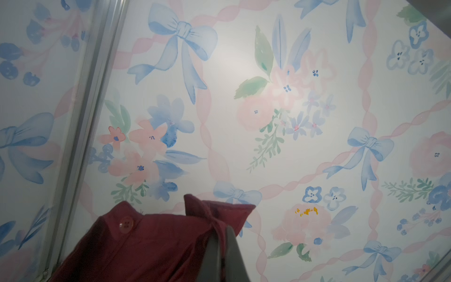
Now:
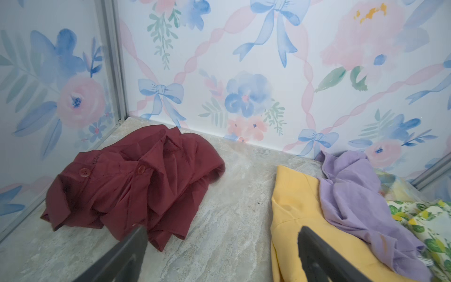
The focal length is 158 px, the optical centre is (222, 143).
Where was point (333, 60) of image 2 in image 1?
[282, 237]
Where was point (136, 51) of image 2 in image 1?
[92, 207]
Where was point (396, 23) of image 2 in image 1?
[325, 220]
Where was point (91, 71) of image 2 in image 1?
[23, 242]
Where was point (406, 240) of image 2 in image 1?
out of view
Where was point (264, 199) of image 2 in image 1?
out of view
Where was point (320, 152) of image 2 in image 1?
out of view
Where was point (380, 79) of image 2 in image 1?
[320, 254]
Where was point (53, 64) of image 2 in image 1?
out of view
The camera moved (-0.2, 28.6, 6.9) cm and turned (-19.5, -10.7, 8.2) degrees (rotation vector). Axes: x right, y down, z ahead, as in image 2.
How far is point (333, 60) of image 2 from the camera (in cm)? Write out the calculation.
Same point in image 1: (282, 237)
Lens distortion: small, but non-square pixels can throw off triangulation
Depth ≈ 44.7 cm
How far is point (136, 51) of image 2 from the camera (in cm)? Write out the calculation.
Same point in image 1: (92, 207)
Lens distortion: small, but non-square pixels can throw off triangulation
Depth ≈ 44.9 cm
